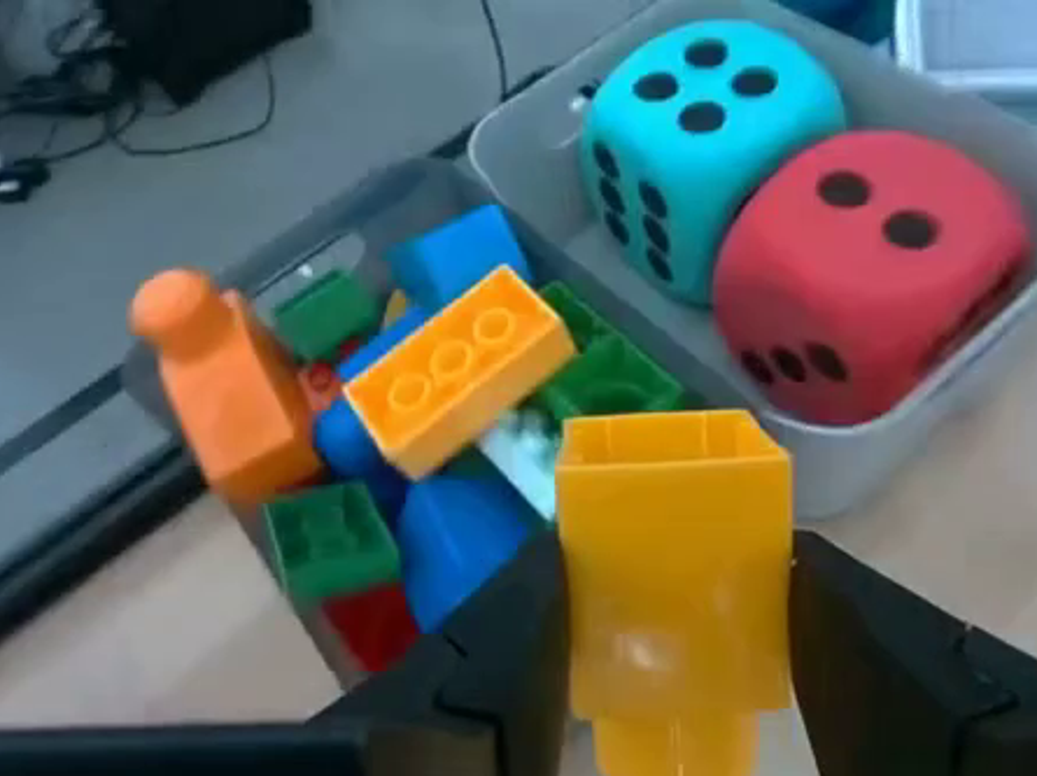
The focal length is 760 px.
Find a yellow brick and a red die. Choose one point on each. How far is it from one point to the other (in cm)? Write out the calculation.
Yellow brick: at (429, 397), depth ≈ 22.2 cm
Red die: at (875, 248), depth ≈ 23.1 cm
Gap in the image plane ≈ 14.2 cm
Depth gap = 23.1 − 22.2 = 0.9 cm
Distance = √(gap in the image plane² + depth gap²) = √(14.2² + 0.9²) = 14.2 cm
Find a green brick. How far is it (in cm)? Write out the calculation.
Pixel: (336, 551)
Opposite edges: (273, 558), (385, 526)
Span in pixels = √((385 − 273)² + (558 − 526)²) = 116 px
Physical span ≈ 3.3 cm
Depth = focal length × physical span / span in pixels = 760 × 3.3 / 116 = 21.6 cm
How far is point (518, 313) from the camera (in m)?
0.230
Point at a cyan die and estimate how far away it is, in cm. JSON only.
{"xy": [718, 101], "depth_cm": 27.3}
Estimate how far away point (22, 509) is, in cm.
141.9
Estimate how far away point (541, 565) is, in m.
0.094
